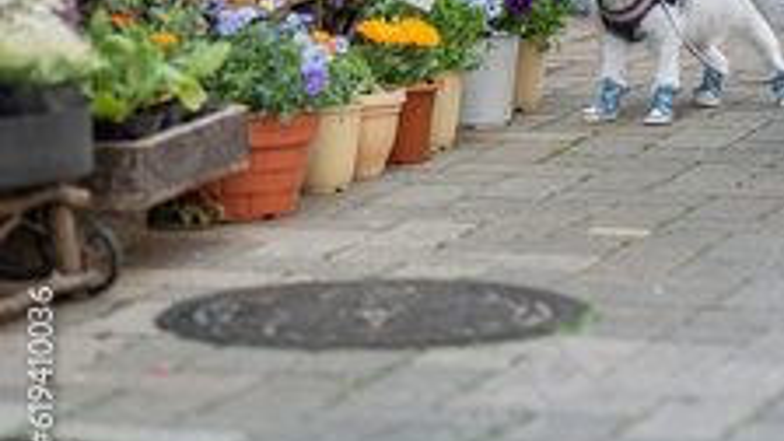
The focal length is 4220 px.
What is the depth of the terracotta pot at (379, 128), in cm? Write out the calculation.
Endpoints: (382, 90), (375, 177)
Actual span ≈ 19.7 cm
Span in pixels = sqrt((382 - 375)^2 + (177 - 90)^2) = 87 px
Depth = focal length * actual span / span in pixels = 4220 * 19.7 / 87 = 955.6 cm
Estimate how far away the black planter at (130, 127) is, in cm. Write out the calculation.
Endpoints: (94, 134), (165, 120)
Actual span ≈ 13.2 cm
Span in pixels = sqrt((165 - 94)^2 + (134 - 120)^2) = 72 px
Depth = focal length * actual span / span in pixels = 4220 * 13.2 / 72 = 773.7 cm
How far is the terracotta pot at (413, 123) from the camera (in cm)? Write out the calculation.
Endpoints: (418, 85), (411, 164)
Actual span ≈ 18.6 cm
Span in pixels = sqrt((418 - 411)^2 + (164 - 85)^2) = 79 px
Depth = focal length * actual span / span in pixels = 4220 * 18.6 / 79 = 993.6 cm
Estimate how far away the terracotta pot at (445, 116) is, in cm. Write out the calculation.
Endpoints: (450, 70), (442, 151)
Actual span ≈ 19.4 cm
Span in pixels = sqrt((450 - 442)^2 + (151 - 70)^2) = 81 px
Depth = focal length * actual span / span in pixels = 4220 * 19.4 / 81 = 1010.7 cm
